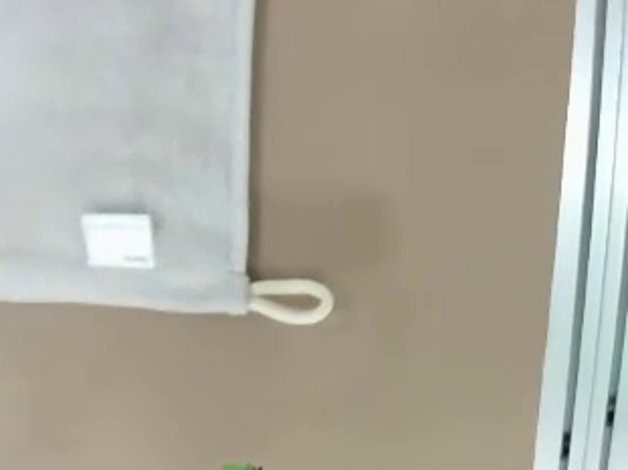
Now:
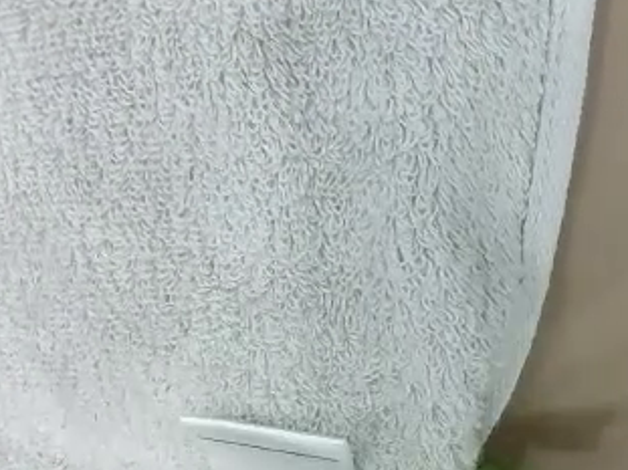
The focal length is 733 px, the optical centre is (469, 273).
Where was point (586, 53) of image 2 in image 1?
[248, 64]
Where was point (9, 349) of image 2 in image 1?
[5, 192]
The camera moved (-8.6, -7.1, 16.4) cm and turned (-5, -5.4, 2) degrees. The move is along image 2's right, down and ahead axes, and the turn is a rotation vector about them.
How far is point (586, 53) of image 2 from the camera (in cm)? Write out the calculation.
In image 1: (248, 64)
Lens distortion: too large to triangulate
Depth ≈ 11.5 cm
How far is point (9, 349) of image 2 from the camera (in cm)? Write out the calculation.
In image 1: (5, 192)
Lens distortion: too large to triangulate
Depth ≈ 13.1 cm
